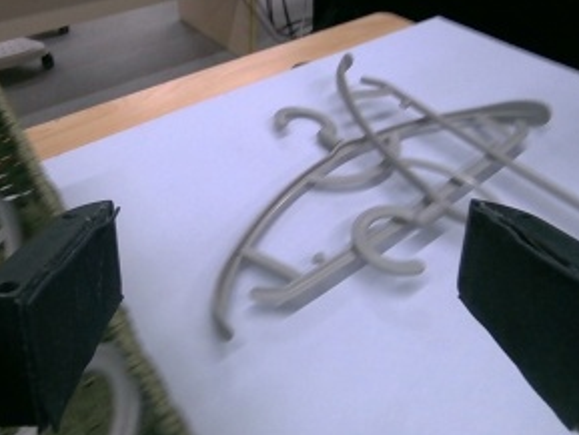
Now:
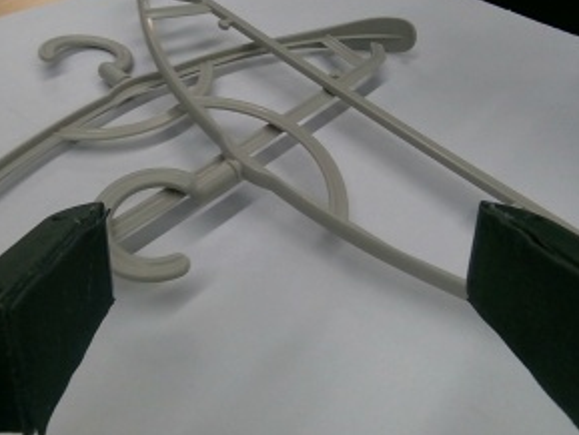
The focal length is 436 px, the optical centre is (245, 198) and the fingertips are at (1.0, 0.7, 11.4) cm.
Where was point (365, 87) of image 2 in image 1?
[511, 152]
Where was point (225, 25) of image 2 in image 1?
[406, 104]
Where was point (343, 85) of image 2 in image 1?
[497, 150]
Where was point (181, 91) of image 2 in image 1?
[388, 152]
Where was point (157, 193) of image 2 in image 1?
[387, 221]
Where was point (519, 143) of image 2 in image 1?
out of view
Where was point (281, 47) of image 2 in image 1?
[447, 121]
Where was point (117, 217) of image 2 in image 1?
[368, 233]
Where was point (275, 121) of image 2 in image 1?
[455, 175]
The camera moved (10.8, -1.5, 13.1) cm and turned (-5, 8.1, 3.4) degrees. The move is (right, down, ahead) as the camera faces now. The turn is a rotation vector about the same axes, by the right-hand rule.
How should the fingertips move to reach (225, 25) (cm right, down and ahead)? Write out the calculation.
In image 1: (406, 104)
Lens distortion: small
With the camera's turn undone = (406, 104) rotated by (5, -8.1, -3.4) degrees = (335, 60)
Parallax in x = 335 - 225 = 110 px
Pixels from centre = 335 - 245 = 90 px
Depth = (focal length · move right - pixels from centre · move ahead) / parallax = (436 · 10.8 - 90 · 13.1) / 110 = (4708.8 - 1179) / 110 = 3529.8 / 110 = 32.1 cm
Right of the camera = (x - centre x) · depth / focal length = (225 - 245) · 32.1 / 436 = -1.5 cm
Down from the camera = (y - centre y) · depth / focal length = (25 - 198) · 32.1 / 436 = -12.7 cm
From the fingertips = (right, down, depth) - fingertips = (-1.5, -12.7, 32.1) - (1.0, 0.7, 11.4) = (-2.5, -13.4, 20.7) cm
If I closed now, would that point be between the fingertips? no
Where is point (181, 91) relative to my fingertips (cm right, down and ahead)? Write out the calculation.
In image 1: (388, 152)
Lens distortion: small
With the camera's turn undone = (388, 152) rotated by (5, -8.1, -3.4) degrees = (320, 109)
Parallax in x = 320 - 181 = 139 px
Pixels from centre = 320 - 245 = 75 px
Depth = (focal length · move right - pixels from centre · move ahead) / parallax = (436 · 10.8 - 75 · 13.1) / 139 = (4708.8 - 982.5) / 139 = 3726.3 / 139 = 26.8 cm
Right of the camera = (x - centre x) · depth / focal length = (181 - 245) · 26.8 / 436 = -3.9 cm
Down from the camera = (y - centre y) · depth / focal length = (91 - 198) · 26.8 / 436 = -6.6 cm
From the fingertips = (right, down, depth) - fingertips = (-3.9, -6.6, 26.8) - (1.0, 0.7, 11.4) = (-4.9, -7.3, 15.4) cm
If I closed now, would that point be between the fingertips? no
